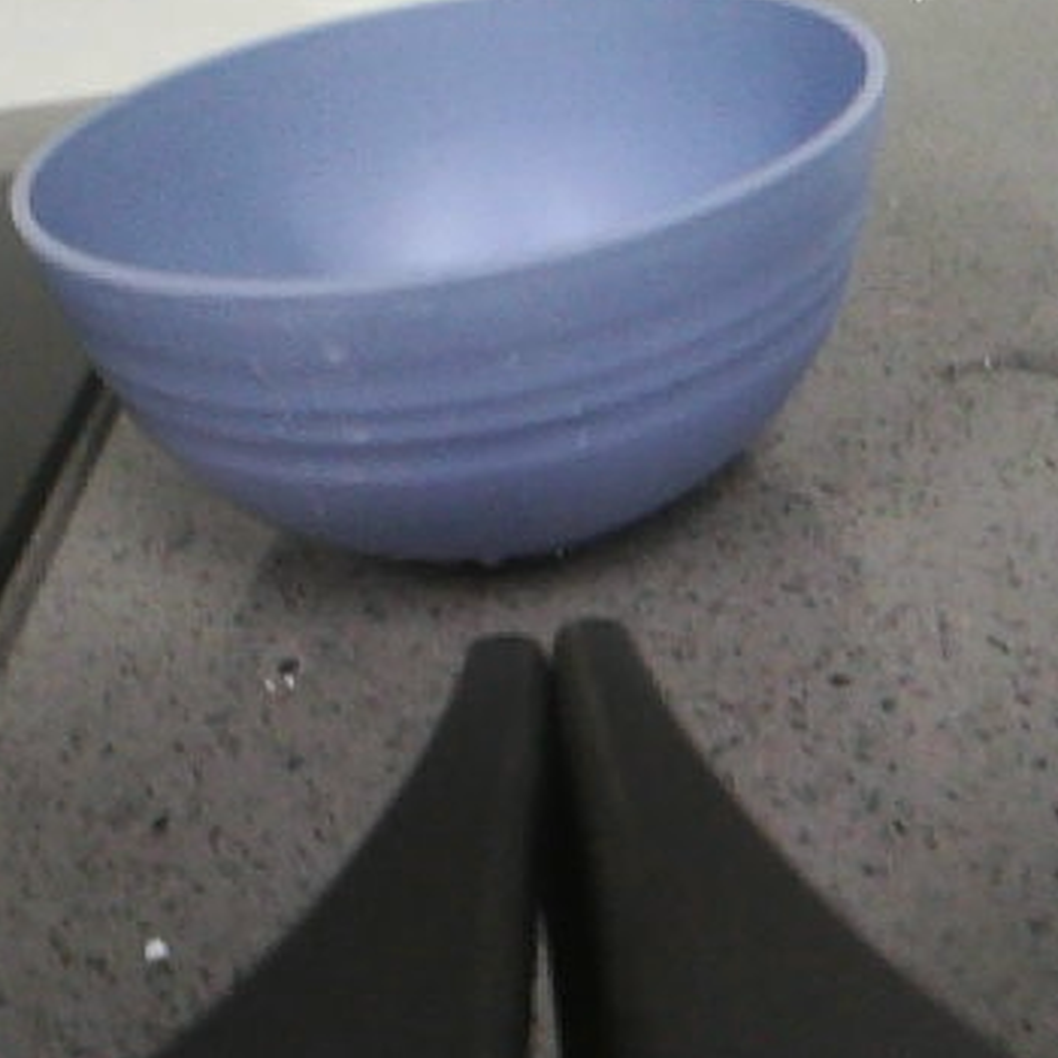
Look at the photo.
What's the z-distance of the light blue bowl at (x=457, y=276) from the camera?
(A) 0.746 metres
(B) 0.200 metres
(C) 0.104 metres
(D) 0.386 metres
(B)
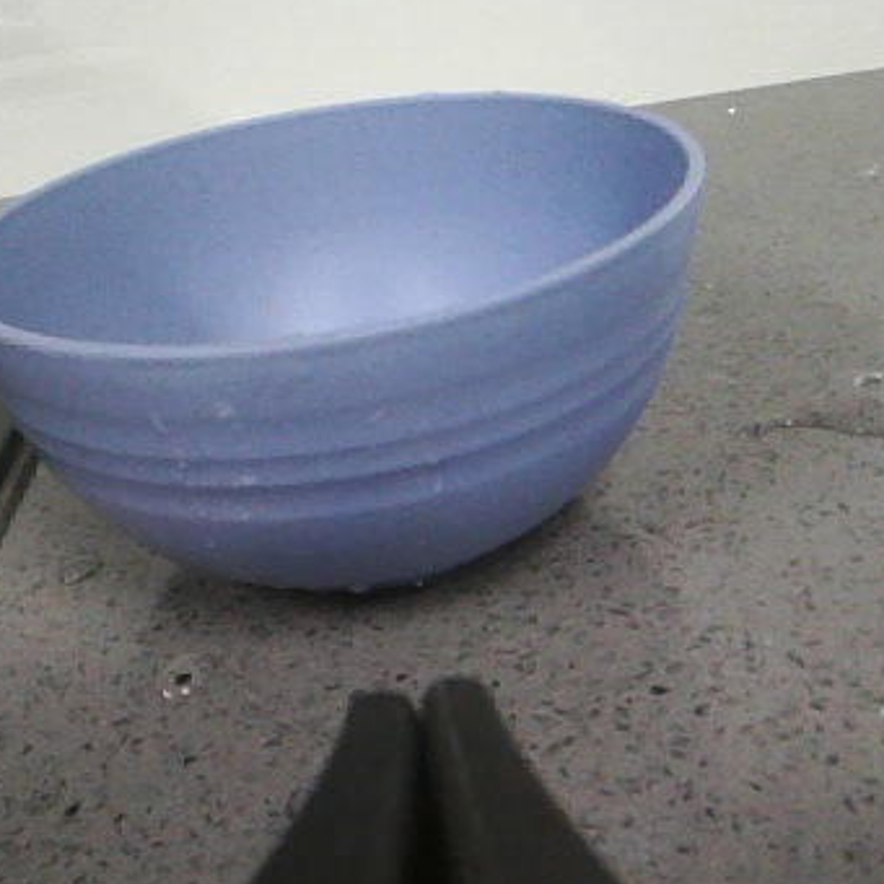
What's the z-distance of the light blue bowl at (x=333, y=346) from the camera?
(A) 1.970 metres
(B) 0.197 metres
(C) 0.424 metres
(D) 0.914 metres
(B)
